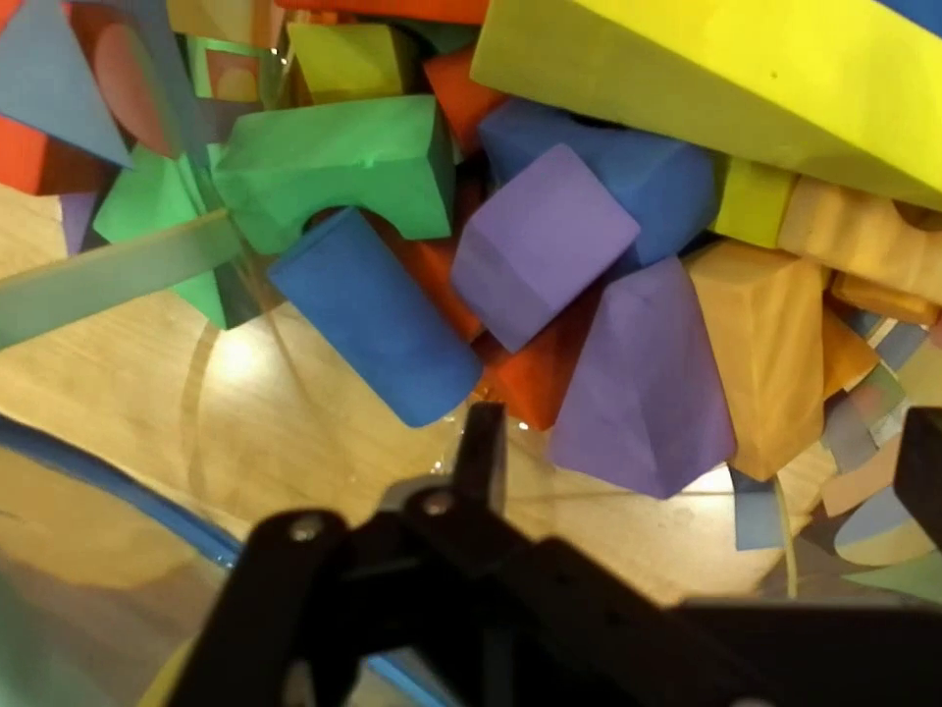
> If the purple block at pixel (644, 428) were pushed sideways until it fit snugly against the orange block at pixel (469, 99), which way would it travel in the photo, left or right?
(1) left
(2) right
1
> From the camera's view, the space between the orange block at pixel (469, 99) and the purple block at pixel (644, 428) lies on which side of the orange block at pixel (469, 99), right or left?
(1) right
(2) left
1
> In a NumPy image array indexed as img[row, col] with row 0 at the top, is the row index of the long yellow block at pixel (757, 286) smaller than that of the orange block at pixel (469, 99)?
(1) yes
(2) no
2
